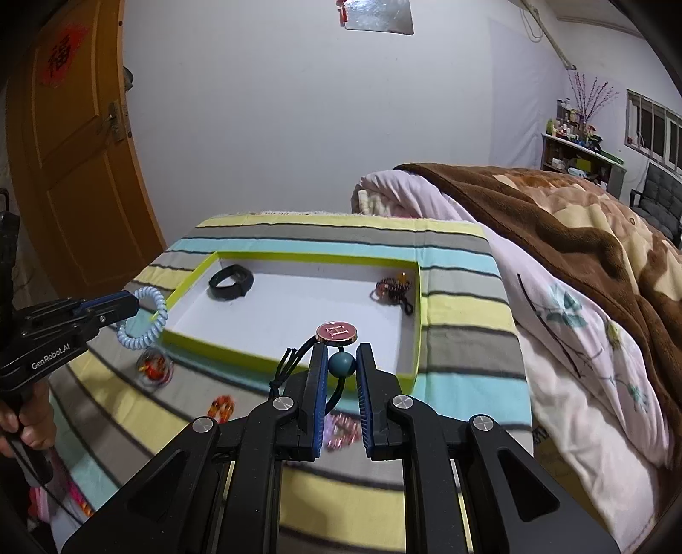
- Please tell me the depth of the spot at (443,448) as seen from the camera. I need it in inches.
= 2.1
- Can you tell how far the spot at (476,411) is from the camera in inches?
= 6.8
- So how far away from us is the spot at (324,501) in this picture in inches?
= 5.3
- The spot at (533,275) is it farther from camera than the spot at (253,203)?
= No.
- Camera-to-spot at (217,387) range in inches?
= 8.4
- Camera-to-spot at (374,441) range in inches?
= 2.5
